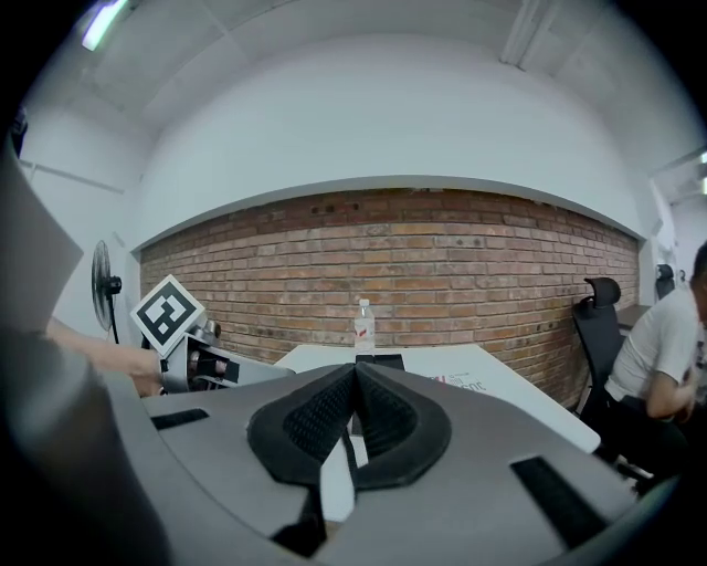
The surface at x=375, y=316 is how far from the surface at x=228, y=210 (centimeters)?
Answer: 93.0 cm
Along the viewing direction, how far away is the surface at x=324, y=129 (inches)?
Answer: 23.1 in
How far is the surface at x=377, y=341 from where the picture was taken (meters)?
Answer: 0.698 m
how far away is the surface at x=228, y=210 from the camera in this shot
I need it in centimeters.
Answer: 73.1 cm
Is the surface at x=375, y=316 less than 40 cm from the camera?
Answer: no
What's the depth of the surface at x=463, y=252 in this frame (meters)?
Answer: 0.642 m
